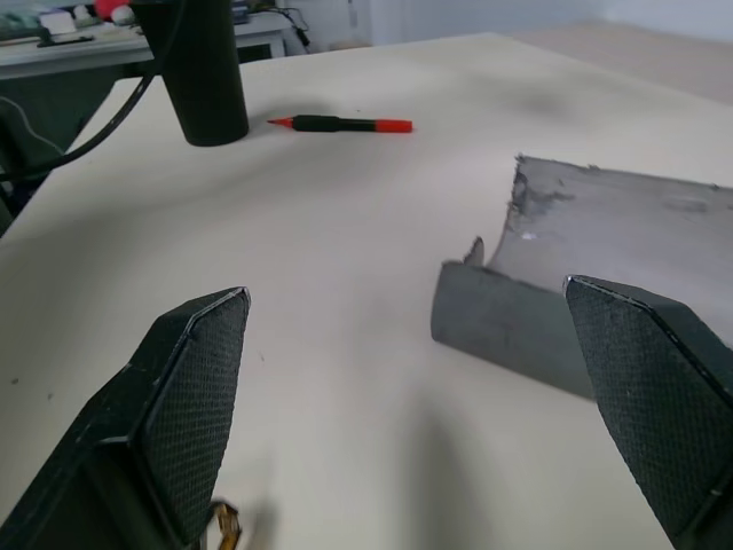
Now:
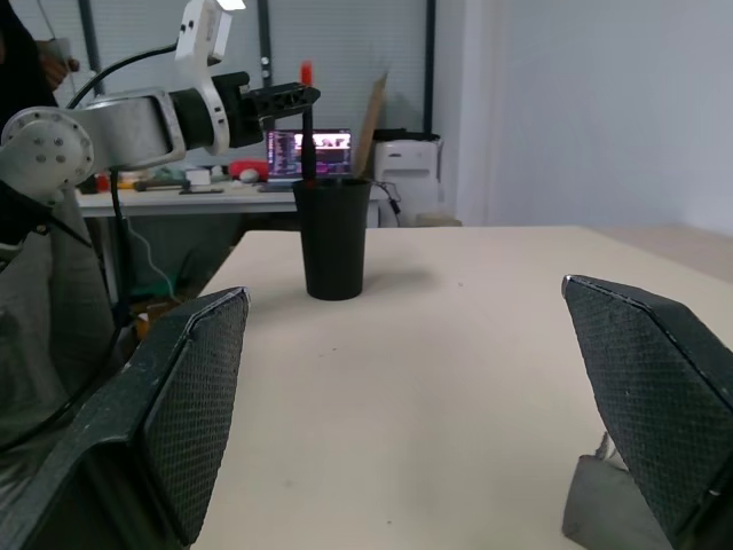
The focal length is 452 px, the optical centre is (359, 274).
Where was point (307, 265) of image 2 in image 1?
[178, 108]
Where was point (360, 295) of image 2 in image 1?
[247, 136]
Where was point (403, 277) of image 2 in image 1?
[298, 111]
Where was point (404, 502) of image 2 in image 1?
[284, 337]
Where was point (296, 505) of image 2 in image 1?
hidden
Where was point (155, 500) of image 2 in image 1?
on the gripper
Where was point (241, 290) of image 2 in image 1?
on the gripper
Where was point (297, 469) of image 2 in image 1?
hidden
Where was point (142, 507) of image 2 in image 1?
on the gripper
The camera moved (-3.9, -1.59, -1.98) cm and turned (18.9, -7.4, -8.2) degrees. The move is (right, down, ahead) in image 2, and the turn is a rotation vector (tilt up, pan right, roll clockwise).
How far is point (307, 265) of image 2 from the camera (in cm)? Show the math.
Match in image 1: (178, 108)
Lens distortion: small
Corrected for the turn = (178, 108) rotated by (-18.9, 7.4, 8.2) degrees = (265, 250)
Shift in x = 265 - 307 = -42 px
Pixels from centre = 265 - 359 = -94 px
Depth = (focal length * move right - pixels from centre * move ahead) / shift = (452 * (-3.9) - (-94) * (-1.98)) / (-42) = (-1762.8 - 186.12) / (-42) = -1948.92 / (-42) = 46.4 cm
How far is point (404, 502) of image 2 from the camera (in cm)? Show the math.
Match in image 1: (284, 337)
Lens distortion: small
Corrected for the turn = (284, 337) rotated by (-18.9, 7.4, 8.2) degrees = (318, 491)
Shift in x = 318 - 404 = -86 px
Pixels from centre = 318 - 359 = -41 px
Depth = (focal length * move right - pixels from centre * move ahead) / shift = (452 * (-3.9) - (-41) * (-1.98)) / (-86) = (-1762.8 - 81.18) / (-86) = -1843.98 / (-86) = 21.4 cm
